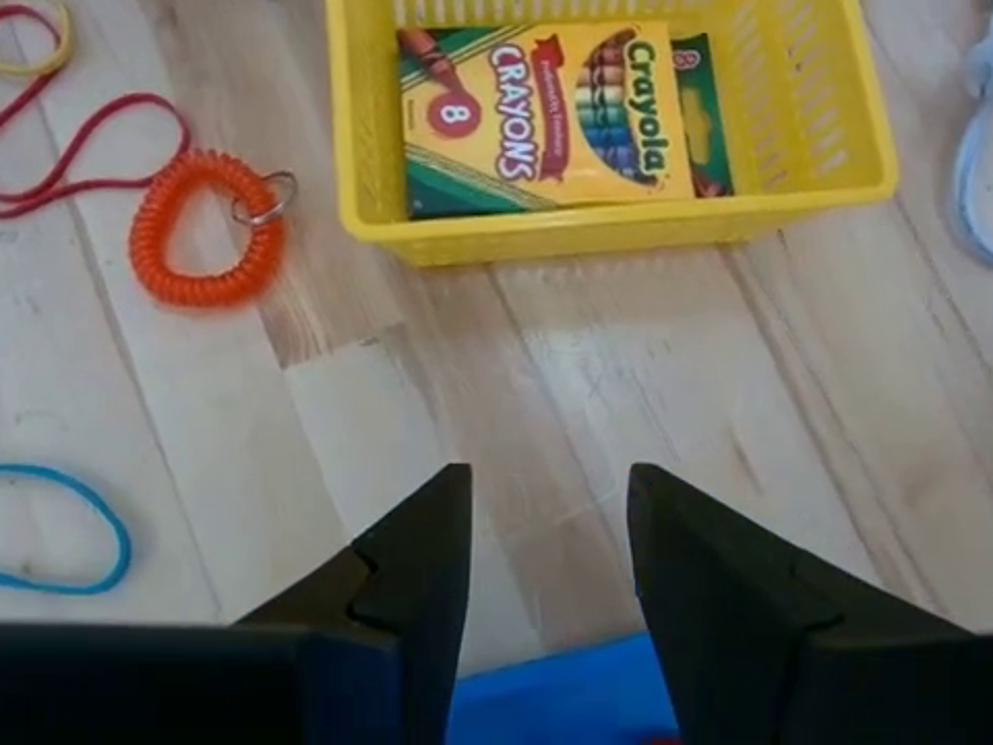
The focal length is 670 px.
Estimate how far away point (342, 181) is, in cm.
17.4
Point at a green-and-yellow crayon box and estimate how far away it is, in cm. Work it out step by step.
Pixel: (543, 123)
Opposite edges: (403, 125), (680, 109)
Size in pixels = √((680 − 403)² + (125 − 109)²) = 277 px
True size ≈ 9.6 cm
Depth = focal length × true size / size in pixels = 670 × 9.6 / 277 = 23.2 cm
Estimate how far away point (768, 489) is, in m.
0.224
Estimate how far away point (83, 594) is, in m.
0.205
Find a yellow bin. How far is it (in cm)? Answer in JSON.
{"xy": [797, 75], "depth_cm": 21.5}
